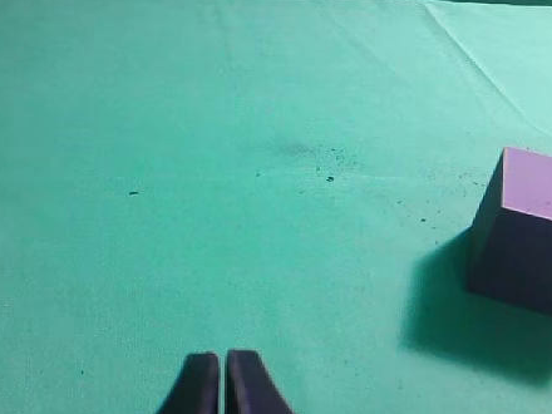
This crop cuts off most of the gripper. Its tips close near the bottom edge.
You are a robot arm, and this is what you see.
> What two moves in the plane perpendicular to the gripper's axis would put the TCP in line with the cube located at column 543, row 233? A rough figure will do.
Right by 16 cm, down by 3 cm.
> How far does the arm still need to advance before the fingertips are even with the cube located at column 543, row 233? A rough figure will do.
18 cm.
